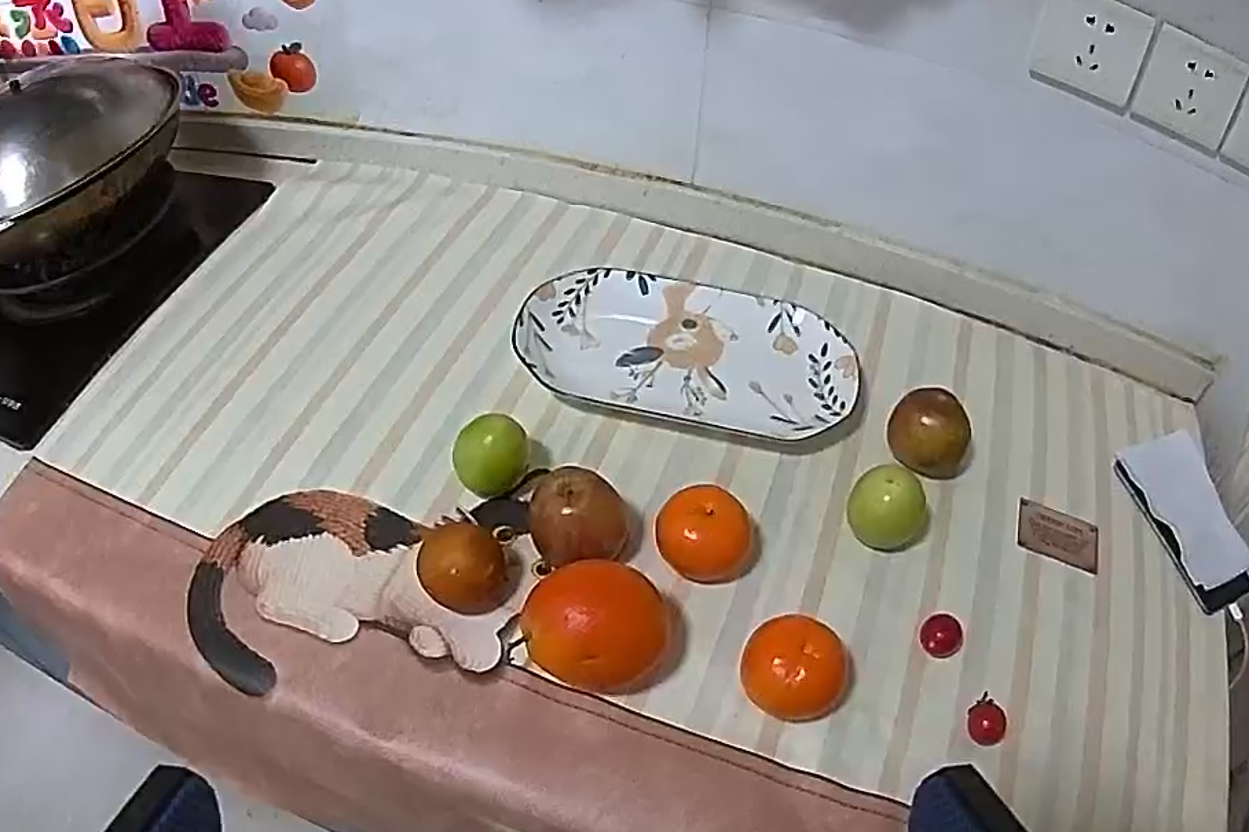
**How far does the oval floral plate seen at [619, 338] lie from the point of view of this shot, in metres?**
0.684 m

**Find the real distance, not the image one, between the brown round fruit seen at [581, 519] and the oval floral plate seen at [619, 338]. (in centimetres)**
22.0 cm

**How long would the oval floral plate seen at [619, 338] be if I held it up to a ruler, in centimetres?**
28.1 cm

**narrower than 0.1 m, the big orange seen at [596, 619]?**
yep

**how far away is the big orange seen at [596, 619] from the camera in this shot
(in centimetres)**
47.8 cm

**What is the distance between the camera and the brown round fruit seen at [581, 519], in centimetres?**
52.7 cm

